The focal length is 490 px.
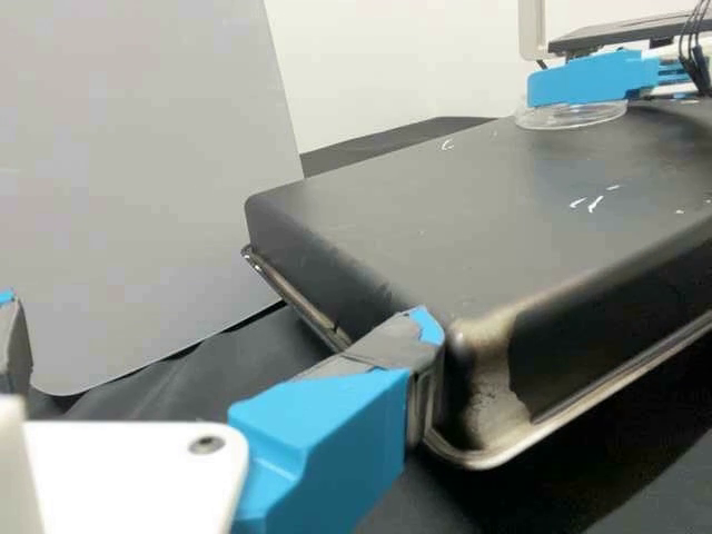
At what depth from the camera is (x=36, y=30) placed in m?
0.307

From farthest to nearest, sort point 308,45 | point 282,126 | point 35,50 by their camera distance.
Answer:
point 308,45 > point 282,126 > point 35,50

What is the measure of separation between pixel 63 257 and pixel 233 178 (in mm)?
130

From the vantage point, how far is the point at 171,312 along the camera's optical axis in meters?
0.390

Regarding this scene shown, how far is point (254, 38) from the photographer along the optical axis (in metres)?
0.379

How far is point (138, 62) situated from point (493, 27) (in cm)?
109.3

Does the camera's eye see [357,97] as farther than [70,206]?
Yes

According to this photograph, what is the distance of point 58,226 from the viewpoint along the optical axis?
0.336 meters

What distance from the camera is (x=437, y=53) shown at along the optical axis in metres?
1.365

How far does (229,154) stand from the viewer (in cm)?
38.8

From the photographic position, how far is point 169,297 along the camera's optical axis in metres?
0.387

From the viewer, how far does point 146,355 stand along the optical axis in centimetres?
38.5

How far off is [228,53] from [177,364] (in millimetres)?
236

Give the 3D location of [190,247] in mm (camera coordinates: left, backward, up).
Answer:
(126, -387, 15)

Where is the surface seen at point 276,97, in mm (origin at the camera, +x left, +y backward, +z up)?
(62, -400, 135)

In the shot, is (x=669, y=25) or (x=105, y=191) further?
(x=669, y=25)

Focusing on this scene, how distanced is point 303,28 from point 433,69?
385 millimetres

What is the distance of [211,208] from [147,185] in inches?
1.94

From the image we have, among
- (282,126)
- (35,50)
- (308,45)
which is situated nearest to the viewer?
(35,50)

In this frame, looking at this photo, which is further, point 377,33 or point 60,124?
point 377,33

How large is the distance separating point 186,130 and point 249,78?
0.065 m

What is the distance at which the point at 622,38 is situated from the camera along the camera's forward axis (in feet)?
1.650

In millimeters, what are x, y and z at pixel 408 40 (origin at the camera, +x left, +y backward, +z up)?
(-152, -1377, 620)
